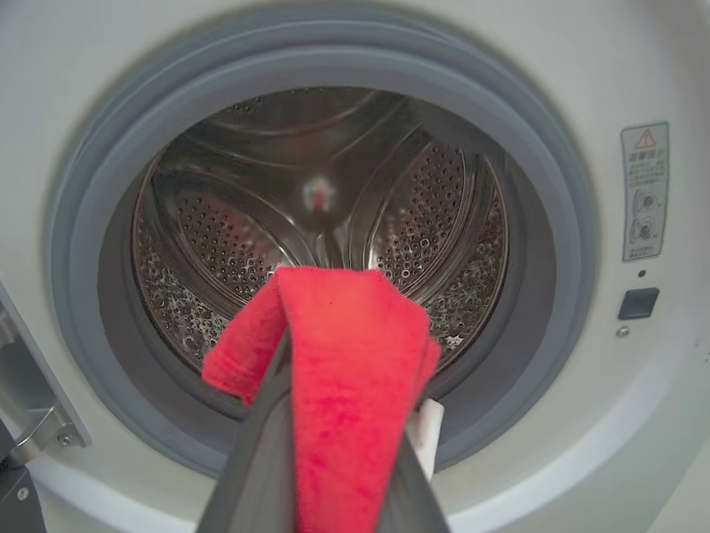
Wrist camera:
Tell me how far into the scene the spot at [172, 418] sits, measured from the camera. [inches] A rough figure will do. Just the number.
10

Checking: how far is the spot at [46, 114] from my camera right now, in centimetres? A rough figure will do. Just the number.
15

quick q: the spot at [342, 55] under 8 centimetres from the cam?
Nope

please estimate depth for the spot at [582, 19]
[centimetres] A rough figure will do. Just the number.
16

